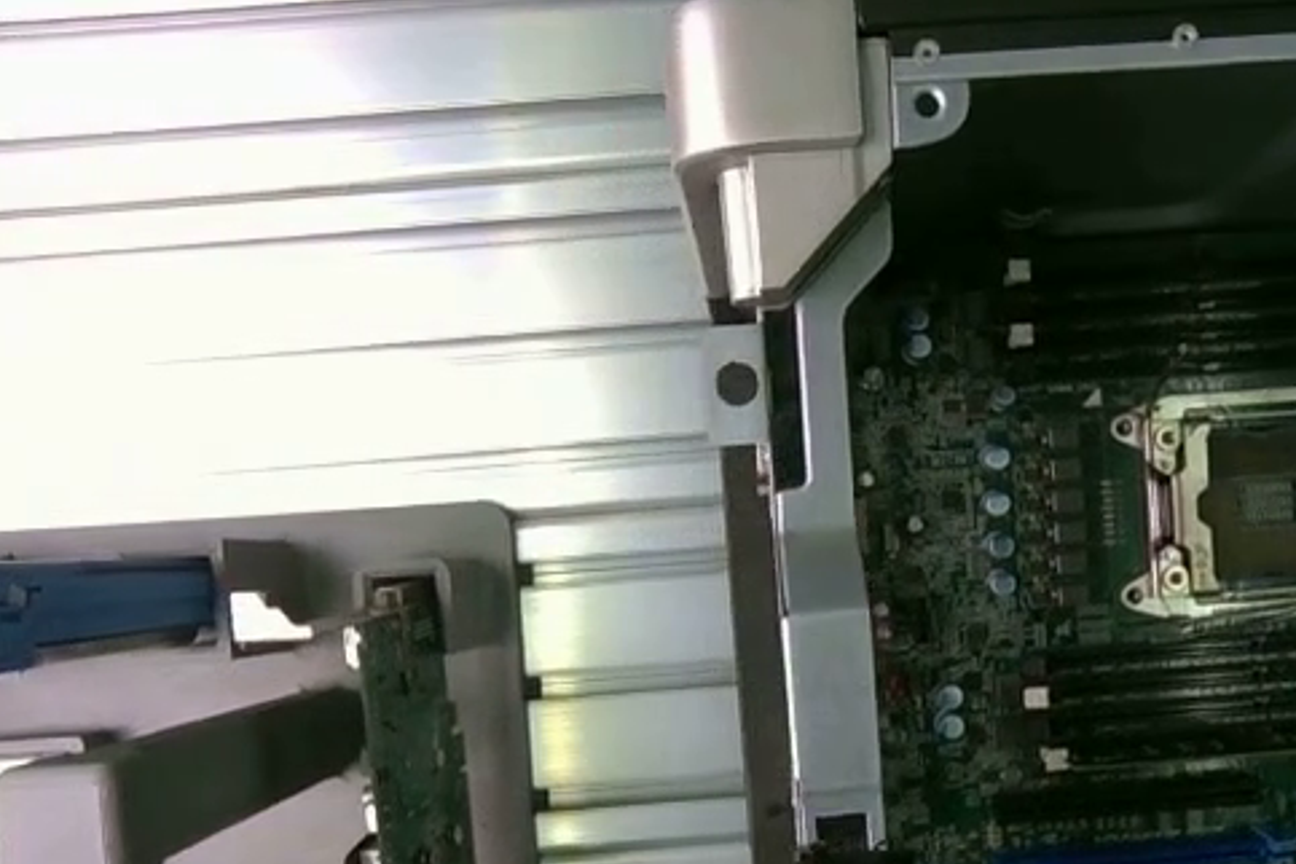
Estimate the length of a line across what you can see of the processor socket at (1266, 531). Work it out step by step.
Real size ≈ 7.2 cm
Opposite edges: (1259, 391), (1271, 608)
Size in the image = √((1271 − 1259)² + (608 − 391)²) = 217 px
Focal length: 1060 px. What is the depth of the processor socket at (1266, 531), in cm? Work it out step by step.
Depth = focal length × real size ÷ size in the image = 1060 × 7.2 ÷ 217 = 35.2 cm
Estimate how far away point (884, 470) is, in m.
0.350
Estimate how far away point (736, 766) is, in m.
0.369
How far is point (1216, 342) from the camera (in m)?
0.349
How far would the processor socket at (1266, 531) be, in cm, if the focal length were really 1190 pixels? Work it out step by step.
Depth = focal length × real size ÷ size in the image = 1190 × 7.2 ÷ 217 = 39.5 cm
